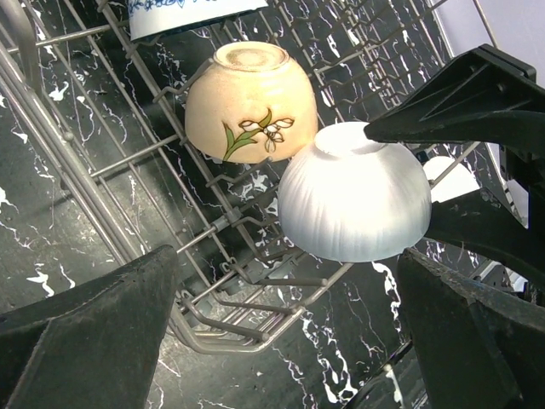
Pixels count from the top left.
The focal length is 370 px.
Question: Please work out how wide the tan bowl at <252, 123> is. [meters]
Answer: around 0.102 meters

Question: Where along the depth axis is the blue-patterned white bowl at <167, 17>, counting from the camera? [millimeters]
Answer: around 259 millimeters

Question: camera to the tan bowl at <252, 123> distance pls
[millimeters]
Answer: around 272 millimeters

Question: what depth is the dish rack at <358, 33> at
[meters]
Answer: around 0.549 meters

